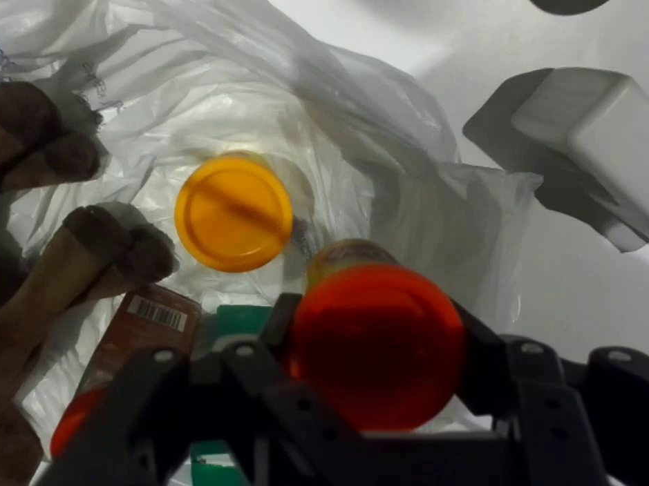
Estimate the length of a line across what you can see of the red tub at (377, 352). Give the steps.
Actual span ≈ 5.1 cm
Edge pixels: (308, 285), (448, 401)
Apparent span = sqrt((448 - 308)^2 + (401 - 285)^2) = 182 px
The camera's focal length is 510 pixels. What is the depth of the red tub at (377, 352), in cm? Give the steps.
Depth = focal length * actual span / apparent span = 510 * 5.1 / 182 = 14.3 cm
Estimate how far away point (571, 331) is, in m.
0.308
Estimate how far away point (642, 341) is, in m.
0.312
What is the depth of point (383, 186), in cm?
26.3
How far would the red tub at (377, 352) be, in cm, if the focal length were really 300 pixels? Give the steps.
Depth = focal length * actual span / apparent span = 300 * 5.1 / 182 = 8.4 cm
